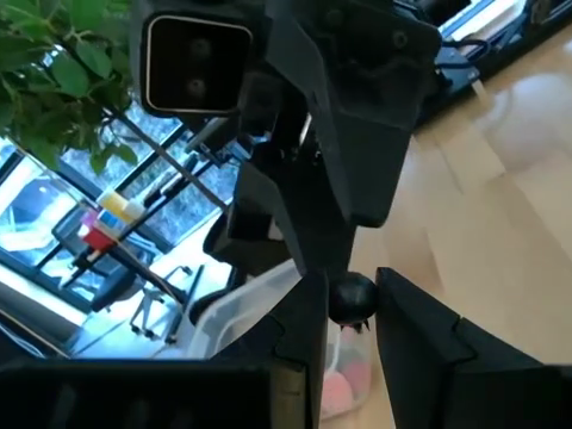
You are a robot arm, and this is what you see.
The distance from point x=249, y=196 to the small dark berry at x=349, y=293 is 10.8 cm.
In camera coordinates, point x=194, y=145 has a depth of 103.6 cm.
The z-distance from the camera to the small dark berry at x=349, y=293 is 10.3 cm.
Between point x=412, y=203 and point x=249, y=196, the one more in the foreground is point x=249, y=196.
